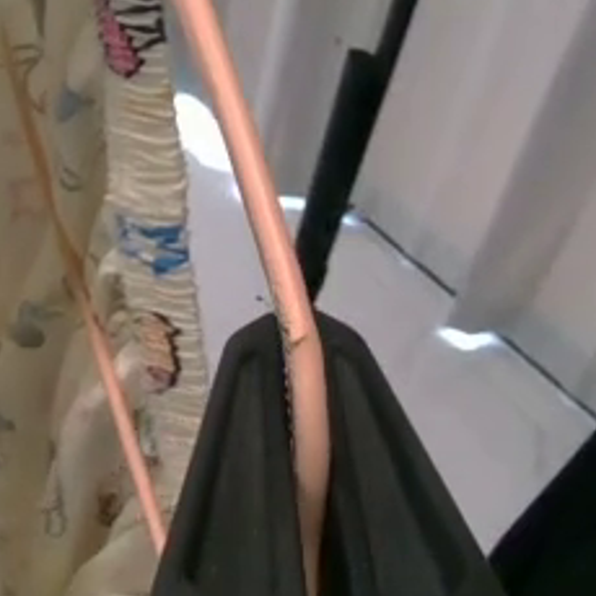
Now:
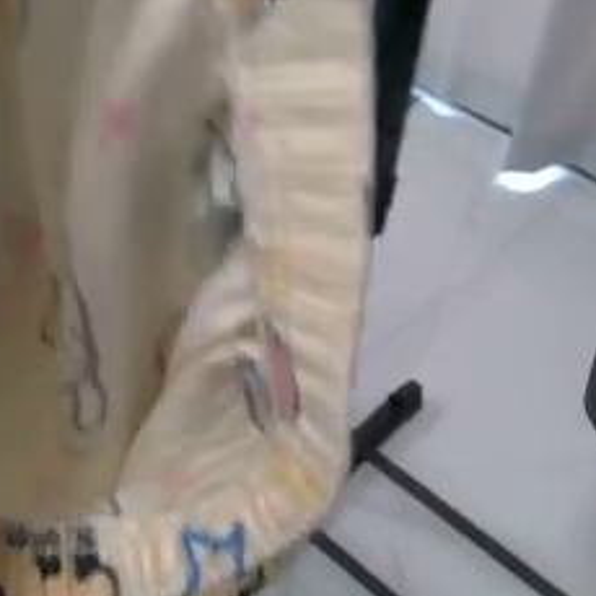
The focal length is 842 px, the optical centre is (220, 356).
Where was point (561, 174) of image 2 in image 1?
[492, 341]
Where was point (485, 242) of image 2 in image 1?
[416, 381]
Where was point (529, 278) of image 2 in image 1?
[447, 420]
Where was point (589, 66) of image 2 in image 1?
[530, 251]
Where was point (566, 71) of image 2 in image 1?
[510, 251]
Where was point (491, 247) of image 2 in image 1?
[419, 386]
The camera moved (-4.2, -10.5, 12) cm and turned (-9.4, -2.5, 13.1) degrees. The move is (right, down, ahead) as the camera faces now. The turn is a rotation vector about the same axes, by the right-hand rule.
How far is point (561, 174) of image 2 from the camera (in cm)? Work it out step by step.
Same point in image 1: (492, 341)
Lens distortion: small
Corrected for the turn = (492, 341) rotated by (9.4, 2.5, -13.1) degrees = (513, 132)
Disparity in x = 513 - 561 = -48 px
Pixels from centre = 513 - 220 = 293 px
Depth = (focal length * move right - pixels from centre * move ahead) / disparity = (842 * (-4.2) - 293 * 12) / (-48) = (-3536.4 - 3516) / (-48) = -7052.4 / (-48) = 146.9 cm
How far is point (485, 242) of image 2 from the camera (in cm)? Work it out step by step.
Same point in image 1: (416, 381)
Lens distortion: small
Corrected for the turn = (416, 381) rotated by (9.4, 2.5, -13.1) degrees = (442, 192)
Disparity in y = 192 - 242 = -50 px
Pixels from centre = 192 - 356 = -164 px
Depth = (focal length * move down - pixels from centre * move ahead) / disparity = (842 * (-10.5) - (-164) * 12) / (-50) = (-8841 - (-1968)) / (-50) = -6873 / (-50) = 137.5 cm
